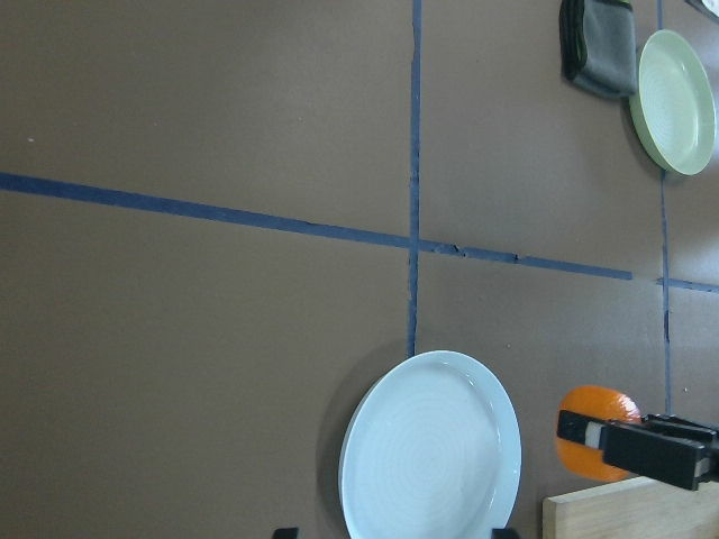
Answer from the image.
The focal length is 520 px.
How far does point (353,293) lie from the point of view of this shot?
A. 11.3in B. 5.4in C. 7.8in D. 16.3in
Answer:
D
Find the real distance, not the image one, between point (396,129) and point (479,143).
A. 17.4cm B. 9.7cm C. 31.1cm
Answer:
B
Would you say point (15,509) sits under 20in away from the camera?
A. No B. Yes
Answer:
B
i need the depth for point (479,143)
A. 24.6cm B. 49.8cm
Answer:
B
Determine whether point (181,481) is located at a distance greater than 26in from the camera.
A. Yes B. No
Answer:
B
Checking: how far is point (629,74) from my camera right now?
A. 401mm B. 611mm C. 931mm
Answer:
B
